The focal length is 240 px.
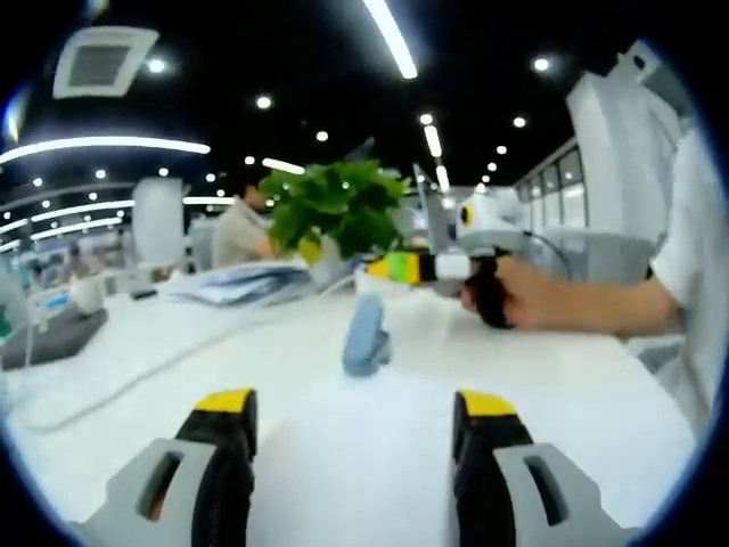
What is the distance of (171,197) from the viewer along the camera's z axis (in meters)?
3.754

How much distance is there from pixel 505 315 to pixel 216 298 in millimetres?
447

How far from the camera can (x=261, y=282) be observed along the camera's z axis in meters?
0.455

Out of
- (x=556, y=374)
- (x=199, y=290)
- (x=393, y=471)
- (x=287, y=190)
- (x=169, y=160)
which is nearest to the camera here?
(x=393, y=471)

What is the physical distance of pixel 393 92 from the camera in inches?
101.79

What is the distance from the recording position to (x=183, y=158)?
337.9cm

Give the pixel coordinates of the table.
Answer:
(570, 399)

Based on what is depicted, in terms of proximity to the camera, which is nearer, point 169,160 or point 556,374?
point 556,374

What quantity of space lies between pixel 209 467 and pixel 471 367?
0.648 ft

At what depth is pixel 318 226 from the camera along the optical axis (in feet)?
1.397

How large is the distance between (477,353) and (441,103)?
12.626 ft

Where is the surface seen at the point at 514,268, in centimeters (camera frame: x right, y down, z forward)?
(15.9, -1.5, 21.7)

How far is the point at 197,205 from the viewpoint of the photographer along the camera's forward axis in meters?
4.378

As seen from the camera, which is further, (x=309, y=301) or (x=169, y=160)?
(x=169, y=160)

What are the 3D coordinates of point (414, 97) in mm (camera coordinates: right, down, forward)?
(749, -2618, 2661)

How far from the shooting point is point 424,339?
251 millimetres

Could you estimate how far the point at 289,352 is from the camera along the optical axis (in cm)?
23.1

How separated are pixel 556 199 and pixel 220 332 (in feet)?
18.191
